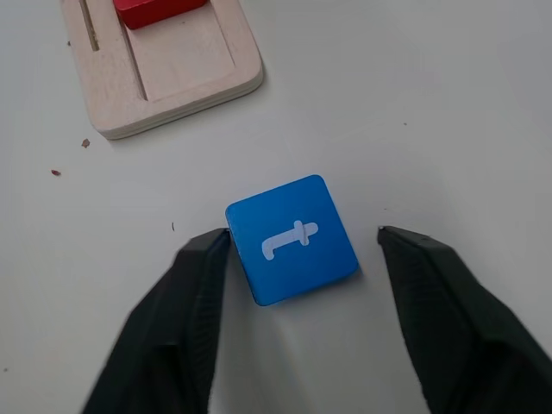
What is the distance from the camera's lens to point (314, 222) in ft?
0.321

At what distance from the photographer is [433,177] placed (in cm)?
11.5

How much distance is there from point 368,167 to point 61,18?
13.4 cm

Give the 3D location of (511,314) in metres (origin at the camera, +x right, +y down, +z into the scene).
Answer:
(0.046, 0.021, 0.064)

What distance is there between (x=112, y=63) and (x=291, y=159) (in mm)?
74

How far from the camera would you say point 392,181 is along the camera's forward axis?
0.378 feet

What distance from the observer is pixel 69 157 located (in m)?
0.122

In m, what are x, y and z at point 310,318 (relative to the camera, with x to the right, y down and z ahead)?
(0.012, 0.034, 0.103)

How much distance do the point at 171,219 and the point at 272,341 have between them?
0.052 meters

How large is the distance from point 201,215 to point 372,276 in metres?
0.059

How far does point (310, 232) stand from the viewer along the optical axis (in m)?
0.097

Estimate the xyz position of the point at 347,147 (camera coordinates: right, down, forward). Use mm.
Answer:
(27, -21, 120)

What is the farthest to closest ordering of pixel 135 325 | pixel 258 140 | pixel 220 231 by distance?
1. pixel 258 140
2. pixel 220 231
3. pixel 135 325

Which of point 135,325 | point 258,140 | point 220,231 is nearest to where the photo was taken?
point 135,325

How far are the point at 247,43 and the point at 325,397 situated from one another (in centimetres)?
12.0

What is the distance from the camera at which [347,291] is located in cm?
10.4

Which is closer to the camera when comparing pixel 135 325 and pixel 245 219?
pixel 135 325

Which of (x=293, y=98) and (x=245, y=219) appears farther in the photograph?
(x=293, y=98)

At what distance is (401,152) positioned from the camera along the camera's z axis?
118mm

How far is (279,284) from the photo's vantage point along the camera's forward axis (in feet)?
0.307

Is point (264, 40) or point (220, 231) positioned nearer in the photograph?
point (220, 231)

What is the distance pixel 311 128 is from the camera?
0.122 meters

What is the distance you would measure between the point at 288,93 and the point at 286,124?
1.3 centimetres
